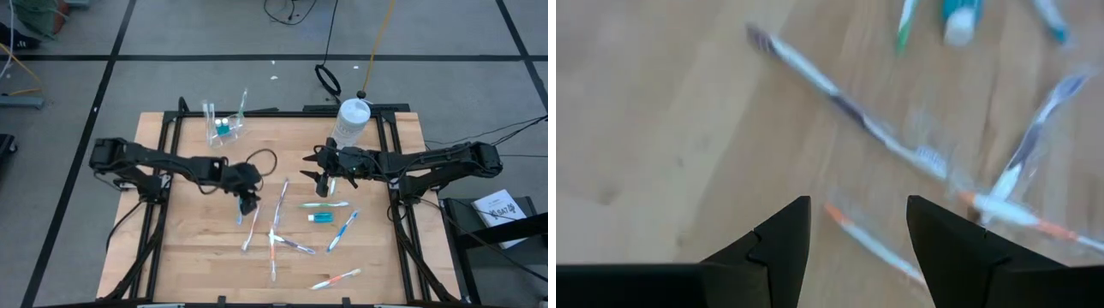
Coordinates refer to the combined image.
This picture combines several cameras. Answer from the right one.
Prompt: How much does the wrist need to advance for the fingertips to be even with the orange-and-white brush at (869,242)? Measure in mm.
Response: 61mm

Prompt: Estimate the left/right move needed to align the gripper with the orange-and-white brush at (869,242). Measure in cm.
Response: 1.5cm to the right

